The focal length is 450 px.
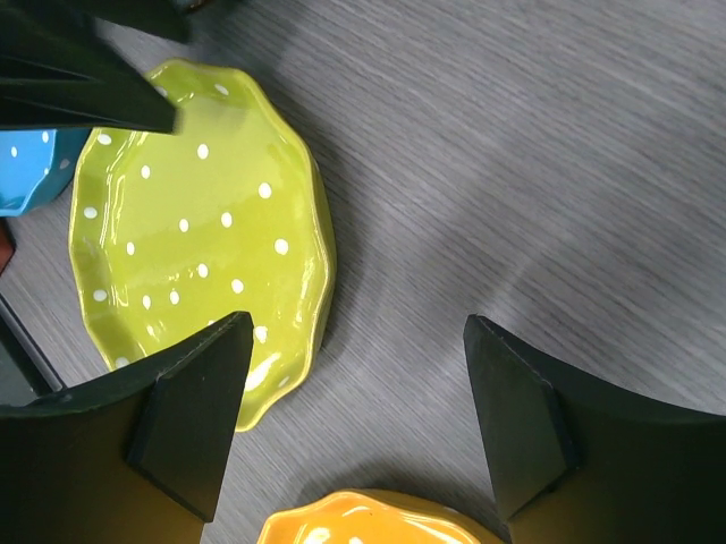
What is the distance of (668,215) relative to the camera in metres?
0.149

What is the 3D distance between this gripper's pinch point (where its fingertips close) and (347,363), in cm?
7.3

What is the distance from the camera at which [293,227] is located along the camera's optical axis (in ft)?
0.696

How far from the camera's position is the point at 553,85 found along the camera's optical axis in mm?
161

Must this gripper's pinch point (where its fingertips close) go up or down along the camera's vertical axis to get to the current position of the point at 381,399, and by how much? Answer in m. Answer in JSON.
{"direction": "down", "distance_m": 0.043}

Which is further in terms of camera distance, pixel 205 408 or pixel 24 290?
pixel 24 290

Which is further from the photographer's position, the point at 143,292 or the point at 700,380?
the point at 143,292

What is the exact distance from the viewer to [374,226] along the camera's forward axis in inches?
7.96

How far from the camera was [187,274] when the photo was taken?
25.1cm

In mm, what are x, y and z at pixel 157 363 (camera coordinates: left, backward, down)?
(46, -98, 20)

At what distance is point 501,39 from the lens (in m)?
0.168

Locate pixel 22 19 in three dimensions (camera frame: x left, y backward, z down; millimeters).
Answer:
(109, -141, -80)

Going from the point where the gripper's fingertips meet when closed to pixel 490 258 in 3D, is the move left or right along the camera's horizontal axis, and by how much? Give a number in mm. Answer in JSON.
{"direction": "right", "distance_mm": 54}

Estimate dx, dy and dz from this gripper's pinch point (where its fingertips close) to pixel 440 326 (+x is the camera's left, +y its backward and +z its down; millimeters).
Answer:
(-36, -43, 6)

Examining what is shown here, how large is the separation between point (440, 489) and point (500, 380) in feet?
0.372

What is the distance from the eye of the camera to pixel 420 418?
0.201 meters

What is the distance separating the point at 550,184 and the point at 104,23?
0.939ft

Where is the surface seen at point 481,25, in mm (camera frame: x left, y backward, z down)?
(-45, -171, -96)

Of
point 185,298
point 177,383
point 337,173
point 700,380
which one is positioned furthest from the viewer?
point 185,298

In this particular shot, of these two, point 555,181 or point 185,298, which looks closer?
point 555,181

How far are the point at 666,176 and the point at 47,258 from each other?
1.298 ft

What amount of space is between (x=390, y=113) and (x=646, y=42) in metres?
0.095

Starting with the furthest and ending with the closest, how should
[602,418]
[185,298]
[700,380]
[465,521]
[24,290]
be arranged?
[24,290] → [185,298] → [465,521] → [700,380] → [602,418]

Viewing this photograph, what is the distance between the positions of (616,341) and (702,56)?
98mm

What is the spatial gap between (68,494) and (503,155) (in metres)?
0.165

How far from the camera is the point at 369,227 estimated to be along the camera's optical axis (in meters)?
0.203

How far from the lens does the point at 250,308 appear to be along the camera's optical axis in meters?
0.231
